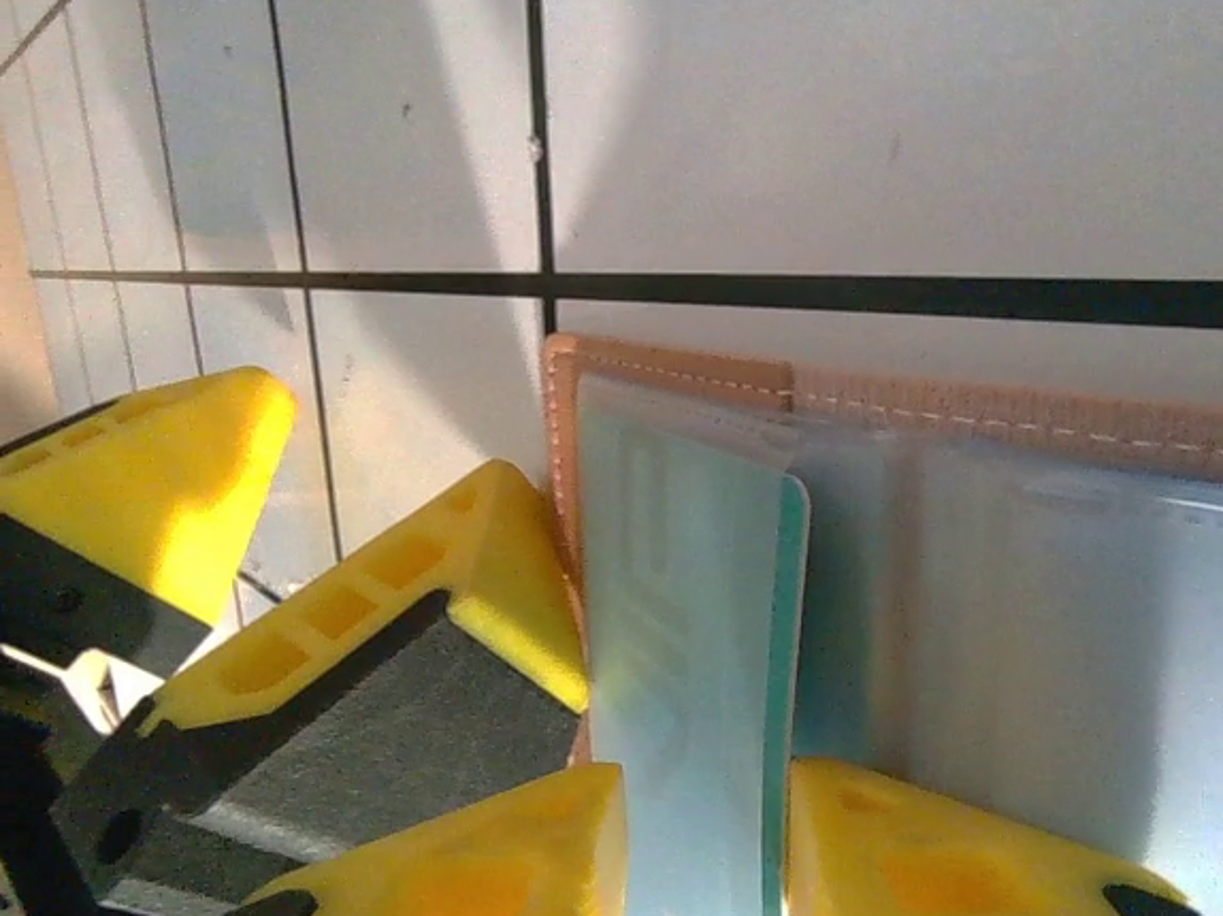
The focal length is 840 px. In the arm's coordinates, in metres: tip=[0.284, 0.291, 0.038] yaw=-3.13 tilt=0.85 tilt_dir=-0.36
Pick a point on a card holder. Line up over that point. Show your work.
Card holder: pixel (1109, 674)
Where the gripper would land: (754, 773)
Error right in the picture ≈ 0.035 m
Error up in the picture ≈ 0.022 m
Picture right, in the arm's axes = (cos(yaw), sin(yaw)) = (cos(-3.13), sin(-3.13)) = (-1.000, -0.012)
Picture up, in the arm's axes = (-sin(yaw), cos(yaw)) = (0.012, -1.000)
Move = error right × picture right + error up × picture up = 0.035 × (-1.000, -0.012) + 0.022 × (0.012, -1.000) = (-0.035, -0.022) m
Goal = tip + move = (0.284, 0.291) + (-0.035, -0.022) = (0.249, 0.269) m
Length of the move = √((-0.035)² + (-0.022)²) = 0.041 m
Lined up before the move (within 0.02 m)? 0.041 ≥ 0.02, so no
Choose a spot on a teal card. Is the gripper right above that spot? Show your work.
Teal card: pixel (693, 635)
Where the gripper would land: (754, 773)
Error right in the picture ≈ -0.012 m
Error up in the picture ≈ 0.014 m
Picture right, in the arm's axes = (cos(yaw), sin(yaw)) = (cos(-3.13), sin(-3.13)) = (-1.000, -0.012)
Picture up, in the arm's axes = (-sin(yaw), cos(yaw)) = (0.012, -1.000)
Move = error right × picture right + error up × picture up = -0.012 × (-1.000, -0.012) + 0.014 × (0.012, -1.000) = (0.012, -0.014) m
Goal = tip + move = (0.284, 0.291) + (0.012, -0.014) = (0.296, 0.277) m
Length of the move = √(0.012² + (-0.014)²) = 0.018 m
Lined up (within 0.02 m)? 0.018 < 0.02, so yes
